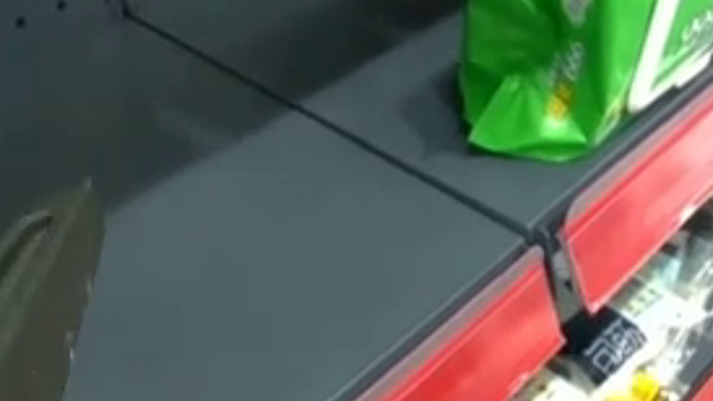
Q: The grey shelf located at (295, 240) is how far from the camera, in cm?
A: It's roughly 35.1 cm from the lens.
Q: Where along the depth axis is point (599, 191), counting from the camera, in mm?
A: 362 mm, roughly.
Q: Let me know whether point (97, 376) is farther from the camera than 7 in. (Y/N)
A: Y.
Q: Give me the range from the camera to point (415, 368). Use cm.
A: It's 30.4 cm away.
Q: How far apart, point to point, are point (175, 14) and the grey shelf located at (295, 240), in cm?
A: It comes to 21.9 cm.
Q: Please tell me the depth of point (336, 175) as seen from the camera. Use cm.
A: It's 38.4 cm away.
